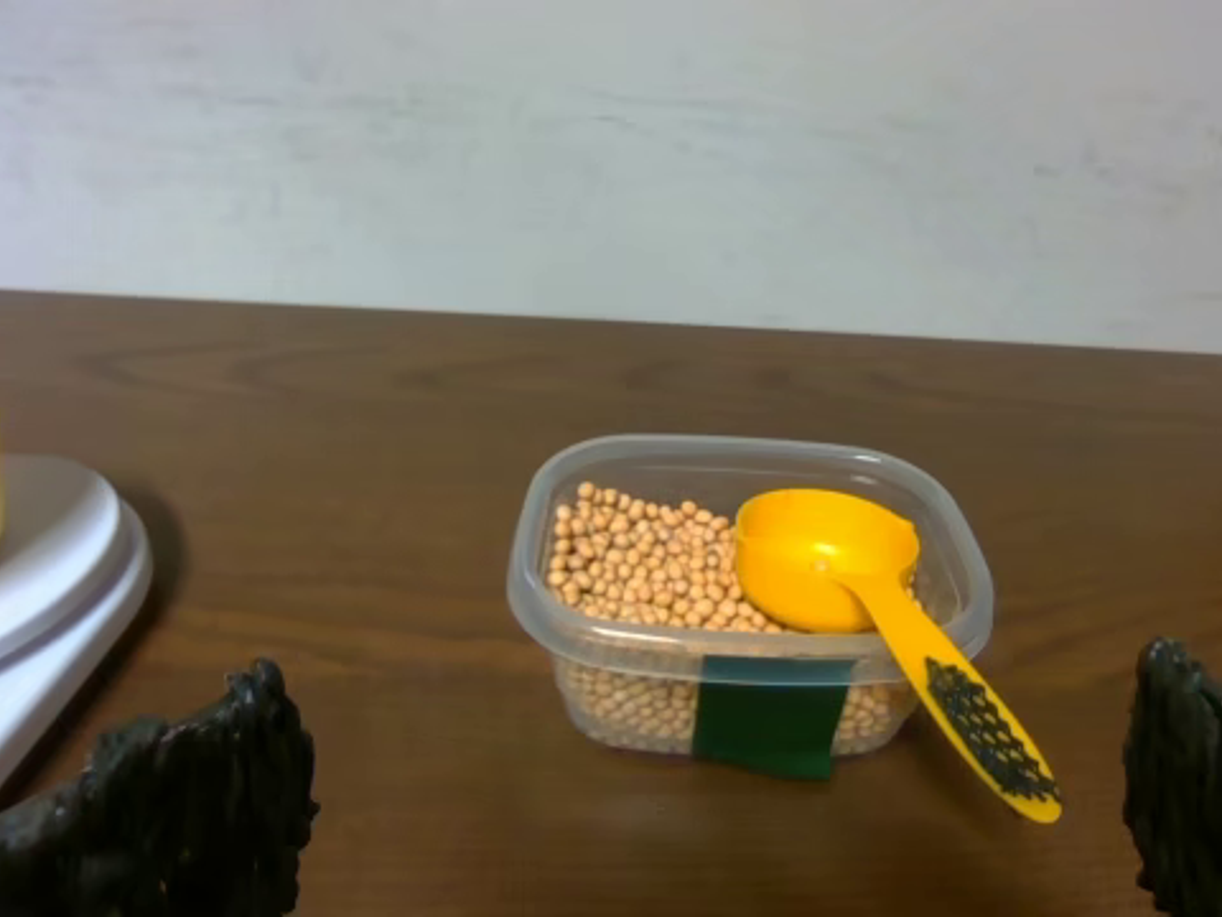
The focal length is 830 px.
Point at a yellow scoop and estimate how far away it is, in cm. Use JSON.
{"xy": [823, 559], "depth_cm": 27.7}
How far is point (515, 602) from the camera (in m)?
0.253
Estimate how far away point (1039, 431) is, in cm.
53.2
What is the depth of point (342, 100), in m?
0.525
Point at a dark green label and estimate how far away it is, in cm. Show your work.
Location: (772, 714)
Edges: (696, 716), (839, 720)
Apparent size = sqrt((839 - 696)**2 + (720 - 716)**2) = 143 px
True size ~ 4.6 cm
Depth = focal length * true size / apparent size = 830 * 4.6 / 143 = 26.7 cm
